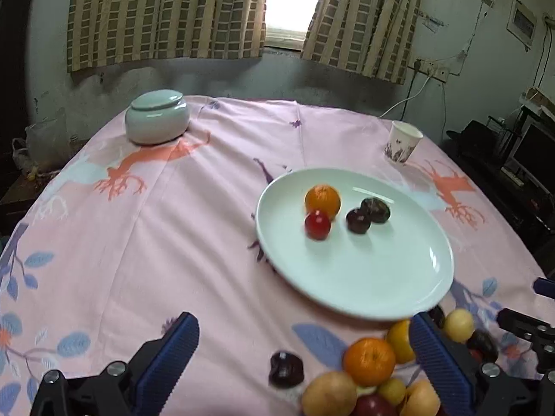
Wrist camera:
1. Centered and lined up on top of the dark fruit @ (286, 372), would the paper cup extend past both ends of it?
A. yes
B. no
A. yes
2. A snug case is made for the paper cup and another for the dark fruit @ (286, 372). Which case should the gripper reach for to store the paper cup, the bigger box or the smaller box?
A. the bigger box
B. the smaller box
A. the bigger box
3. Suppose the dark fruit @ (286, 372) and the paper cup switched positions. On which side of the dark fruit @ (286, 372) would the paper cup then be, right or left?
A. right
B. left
B. left
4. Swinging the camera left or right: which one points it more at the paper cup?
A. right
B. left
A. right
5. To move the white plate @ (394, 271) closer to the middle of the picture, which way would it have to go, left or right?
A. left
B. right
A. left
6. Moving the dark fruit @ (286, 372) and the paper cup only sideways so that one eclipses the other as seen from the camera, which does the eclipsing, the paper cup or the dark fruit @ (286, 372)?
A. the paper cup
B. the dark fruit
B. the dark fruit
